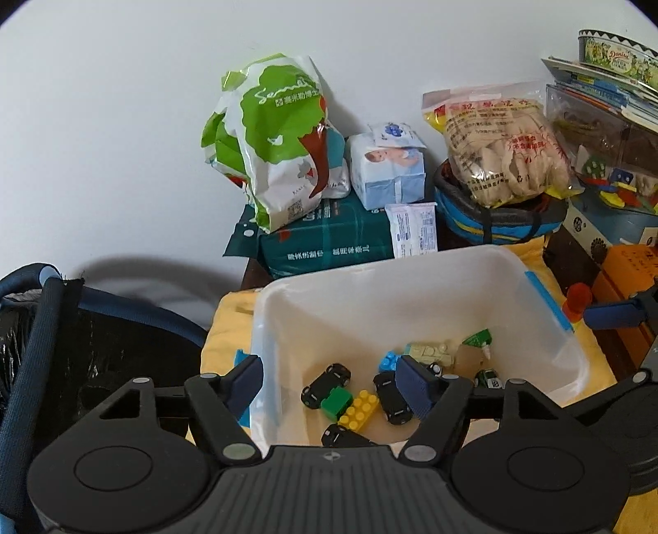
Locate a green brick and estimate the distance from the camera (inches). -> (337, 403), 12 inches
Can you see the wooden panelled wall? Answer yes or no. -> no
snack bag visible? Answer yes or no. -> yes
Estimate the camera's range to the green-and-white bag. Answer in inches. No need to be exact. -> 16 inches
